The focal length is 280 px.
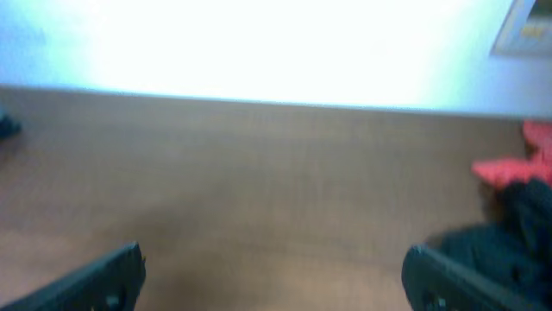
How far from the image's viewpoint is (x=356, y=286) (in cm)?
30.7

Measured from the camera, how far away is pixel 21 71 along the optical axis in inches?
28.82

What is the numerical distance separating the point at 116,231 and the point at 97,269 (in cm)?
34.8

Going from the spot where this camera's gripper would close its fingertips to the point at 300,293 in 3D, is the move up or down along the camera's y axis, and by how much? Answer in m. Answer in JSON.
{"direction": "down", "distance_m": 0.115}

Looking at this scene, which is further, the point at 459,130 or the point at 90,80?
the point at 90,80

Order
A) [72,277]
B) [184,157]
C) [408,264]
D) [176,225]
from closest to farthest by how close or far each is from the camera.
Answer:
[72,277] < [408,264] < [176,225] < [184,157]

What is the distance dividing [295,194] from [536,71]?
0.56m

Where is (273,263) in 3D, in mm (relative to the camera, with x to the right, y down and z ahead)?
(0, 128, 331)

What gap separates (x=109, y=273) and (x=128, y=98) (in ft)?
2.34

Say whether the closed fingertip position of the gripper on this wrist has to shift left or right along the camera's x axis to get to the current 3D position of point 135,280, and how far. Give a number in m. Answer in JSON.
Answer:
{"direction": "left", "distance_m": 0.044}

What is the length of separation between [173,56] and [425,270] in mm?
679

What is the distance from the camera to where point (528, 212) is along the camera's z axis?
13.46 inches

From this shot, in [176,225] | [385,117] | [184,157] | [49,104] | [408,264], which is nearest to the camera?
[408,264]

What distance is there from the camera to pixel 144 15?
23.57 inches

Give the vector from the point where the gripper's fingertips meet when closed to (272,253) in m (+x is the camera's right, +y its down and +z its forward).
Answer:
(-0.002, 0.086, 0.247)

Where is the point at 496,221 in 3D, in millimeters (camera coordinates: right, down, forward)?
(302, 91, 376)

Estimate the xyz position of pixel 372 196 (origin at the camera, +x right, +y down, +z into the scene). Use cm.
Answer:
(14.7, 6.2, 41.8)

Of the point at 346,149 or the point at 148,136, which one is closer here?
the point at 346,149

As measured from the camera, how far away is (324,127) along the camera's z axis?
57.6 centimetres

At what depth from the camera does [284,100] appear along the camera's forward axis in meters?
0.67

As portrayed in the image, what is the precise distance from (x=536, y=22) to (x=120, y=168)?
0.77 metres

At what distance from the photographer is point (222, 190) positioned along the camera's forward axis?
1.412 ft

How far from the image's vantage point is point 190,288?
1.010 ft

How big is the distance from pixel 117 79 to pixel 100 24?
129mm

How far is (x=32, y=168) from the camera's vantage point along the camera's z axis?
474 mm

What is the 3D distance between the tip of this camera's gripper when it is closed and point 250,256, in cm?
26.1
